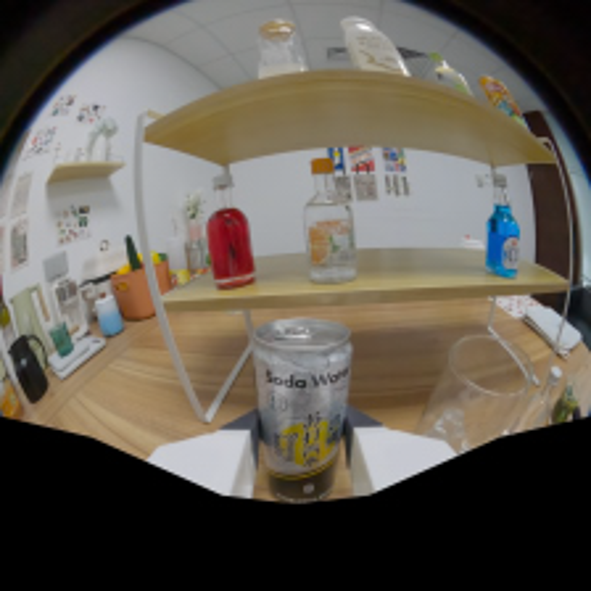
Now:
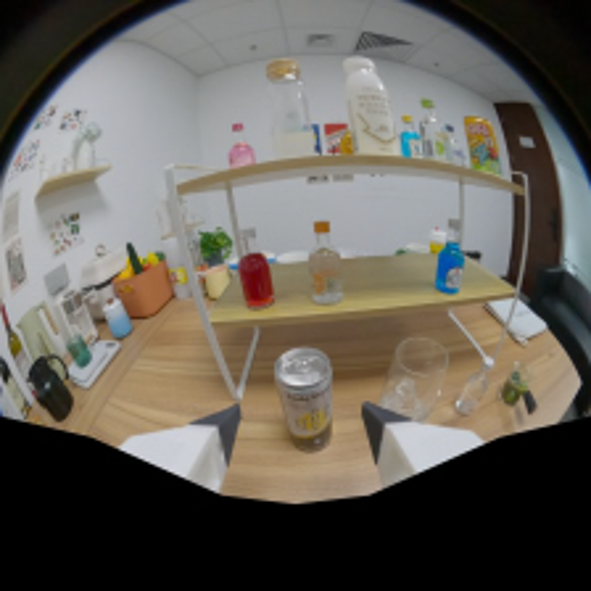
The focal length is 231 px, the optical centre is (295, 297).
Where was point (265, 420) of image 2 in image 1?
hidden
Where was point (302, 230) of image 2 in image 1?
hidden
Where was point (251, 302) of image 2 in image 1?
[222, 277]
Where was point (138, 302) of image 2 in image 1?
[133, 301]
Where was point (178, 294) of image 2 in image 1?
hidden
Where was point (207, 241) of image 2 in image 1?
hidden
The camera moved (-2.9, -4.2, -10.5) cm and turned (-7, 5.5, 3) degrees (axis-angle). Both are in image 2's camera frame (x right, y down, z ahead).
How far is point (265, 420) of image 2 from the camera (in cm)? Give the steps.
In image 1: hidden, so can't triangulate
Depth by eye ≈ 30.8 cm
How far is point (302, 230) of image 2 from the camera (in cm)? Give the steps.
In image 1: hidden, so can't triangulate
Depth by eye ≈ 202.9 cm
